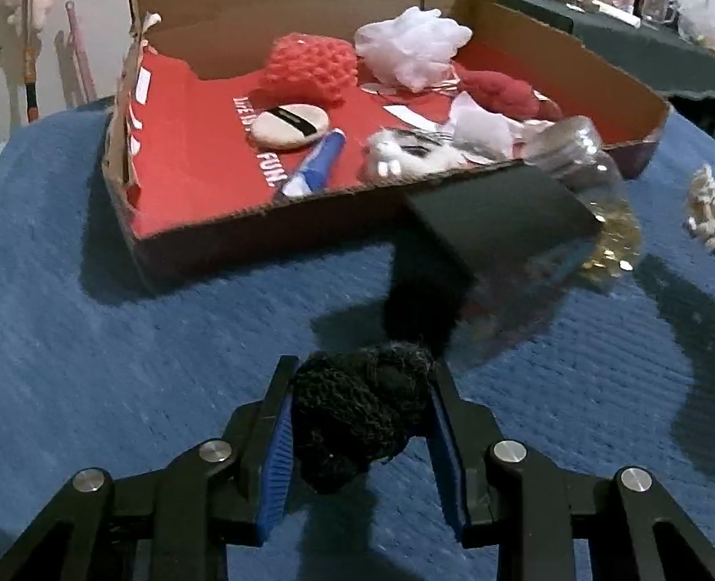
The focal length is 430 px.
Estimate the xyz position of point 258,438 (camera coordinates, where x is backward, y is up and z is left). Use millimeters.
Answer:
(-84, -31, 20)

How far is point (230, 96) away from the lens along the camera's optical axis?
0.330m

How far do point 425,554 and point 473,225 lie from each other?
4.30 inches

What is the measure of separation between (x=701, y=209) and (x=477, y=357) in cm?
15.7

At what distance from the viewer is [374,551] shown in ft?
0.398

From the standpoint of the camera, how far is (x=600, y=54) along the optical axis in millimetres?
764

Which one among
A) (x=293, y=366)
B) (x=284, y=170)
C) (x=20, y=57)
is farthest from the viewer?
(x=20, y=57)

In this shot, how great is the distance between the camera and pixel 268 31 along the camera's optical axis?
34.3cm

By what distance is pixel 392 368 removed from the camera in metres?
0.108

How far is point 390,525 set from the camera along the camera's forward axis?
12.8 centimetres

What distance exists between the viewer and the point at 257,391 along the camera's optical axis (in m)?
0.159

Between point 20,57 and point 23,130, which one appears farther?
point 20,57

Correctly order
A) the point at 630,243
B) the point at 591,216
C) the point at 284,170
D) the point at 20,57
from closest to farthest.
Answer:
the point at 591,216, the point at 630,243, the point at 284,170, the point at 20,57

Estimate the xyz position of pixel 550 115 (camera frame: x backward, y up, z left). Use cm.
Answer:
(-33.3, 15.4, -17.3)

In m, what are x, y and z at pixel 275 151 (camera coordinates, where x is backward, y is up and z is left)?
(-0.269, 0.091, 0.055)

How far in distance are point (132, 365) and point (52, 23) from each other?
4.056 ft

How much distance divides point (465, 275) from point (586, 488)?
6.8cm

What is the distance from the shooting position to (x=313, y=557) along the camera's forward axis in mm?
119

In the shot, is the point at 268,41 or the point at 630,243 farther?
the point at 268,41

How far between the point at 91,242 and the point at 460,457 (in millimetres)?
223

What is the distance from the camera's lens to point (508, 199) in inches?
5.60

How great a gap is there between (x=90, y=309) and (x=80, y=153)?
0.572 feet
